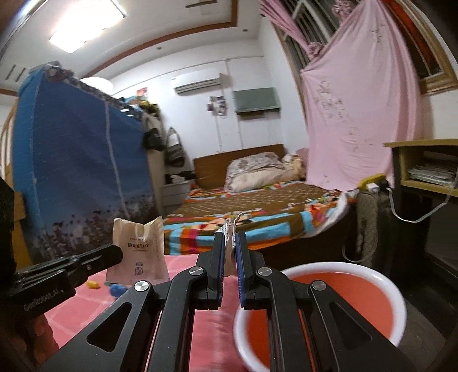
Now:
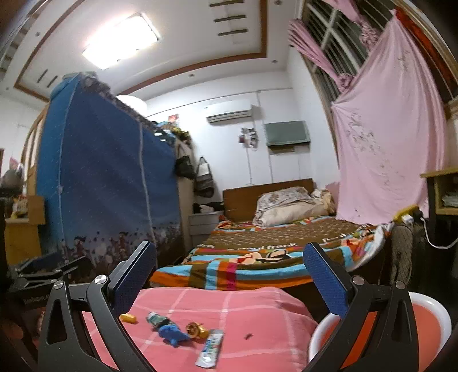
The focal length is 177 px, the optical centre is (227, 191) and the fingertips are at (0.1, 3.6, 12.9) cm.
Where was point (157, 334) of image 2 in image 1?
[111, 295]
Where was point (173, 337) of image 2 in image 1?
[120, 295]
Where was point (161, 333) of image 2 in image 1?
[112, 293]
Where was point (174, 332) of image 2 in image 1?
[119, 289]
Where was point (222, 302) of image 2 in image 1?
[167, 265]
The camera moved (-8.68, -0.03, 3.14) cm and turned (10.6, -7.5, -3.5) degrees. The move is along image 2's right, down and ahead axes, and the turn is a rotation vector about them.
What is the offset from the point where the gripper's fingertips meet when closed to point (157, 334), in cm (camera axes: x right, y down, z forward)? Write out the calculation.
Same point in image 1: (111, 295)
Lens distortion: too large to triangulate
Depth by eye ≈ 19.2 cm
Right of the camera ≈ -11.1 cm
Down from the camera ≈ 22.6 cm
From the fingertips = (right, down, depth) - fingertips = (-11.1, 22.6, 19.2) - (0.1, 3.6, 12.9) = (-11.2, 19.0, 6.3) cm
Would closing now pinch that exact spot? no
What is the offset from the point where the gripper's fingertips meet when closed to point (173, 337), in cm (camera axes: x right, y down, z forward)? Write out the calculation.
Same point in image 1: (120, 295)
Lens distortion: too large to triangulate
Depth by eye ≈ 17.0 cm
Right of the camera ≈ -7.3 cm
Down from the camera ≈ 20.0 cm
From the fingertips = (right, down, depth) - fingertips = (-7.3, 20.0, 17.0) - (0.1, 3.6, 12.9) = (-7.4, 16.4, 4.1) cm
Would closing now pinch that exact spot? no
